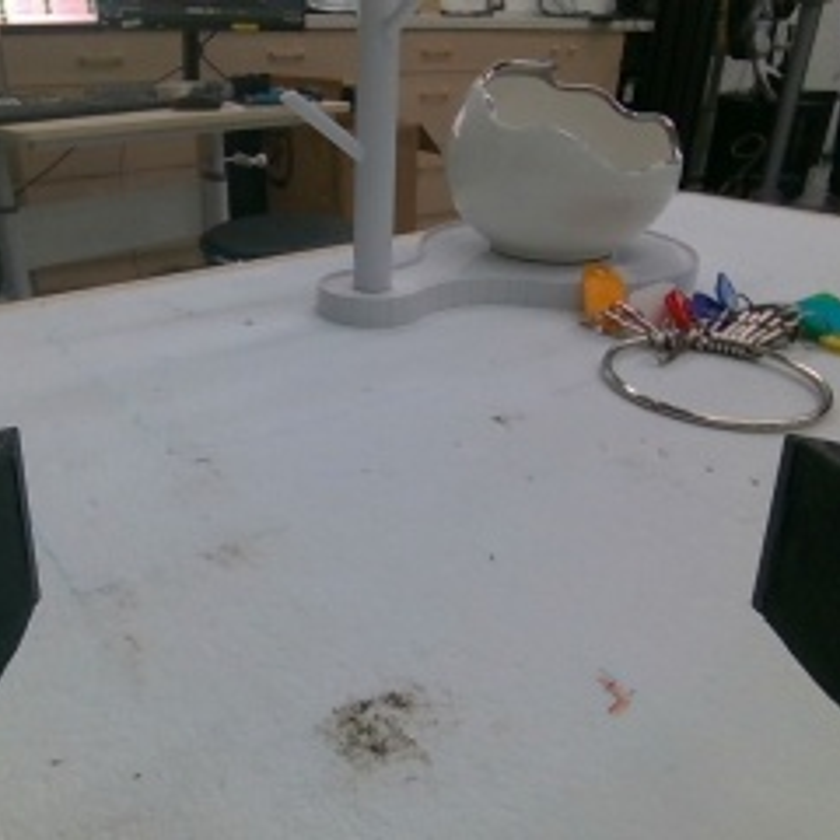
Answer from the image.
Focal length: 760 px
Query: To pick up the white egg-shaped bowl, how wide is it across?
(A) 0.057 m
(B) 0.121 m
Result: (B)
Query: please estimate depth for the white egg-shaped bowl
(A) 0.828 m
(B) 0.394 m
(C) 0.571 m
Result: (B)
